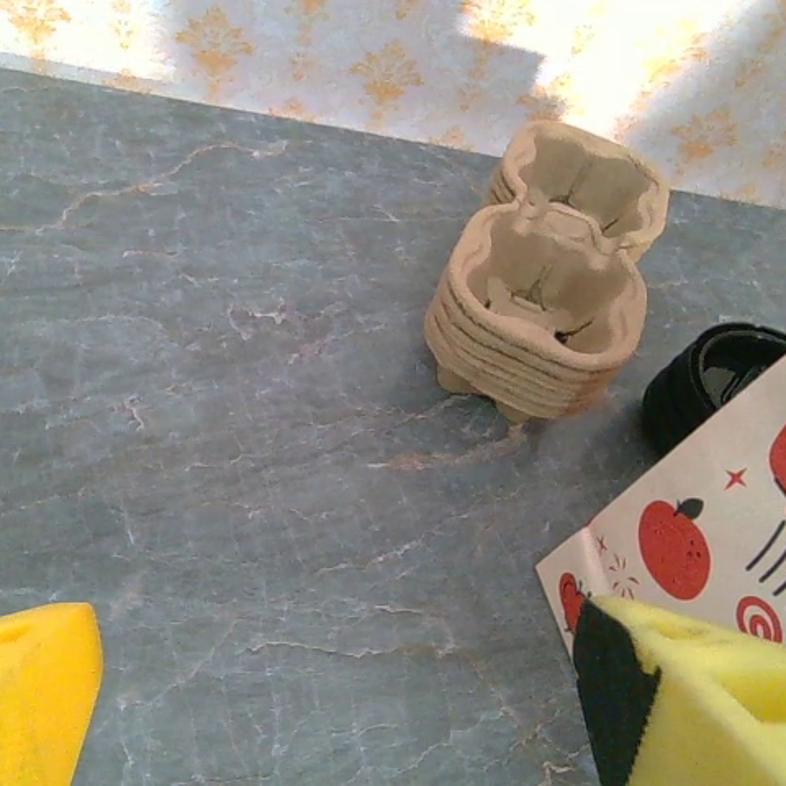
Q1. Please find the distance between the paper bag at (734, 536) and the gripper's fingertips. Measure in inches. Reply in plain English.
A1. The straight-line distance between the gripper tips and the paper bag at (734, 536) is 7.1 inches.

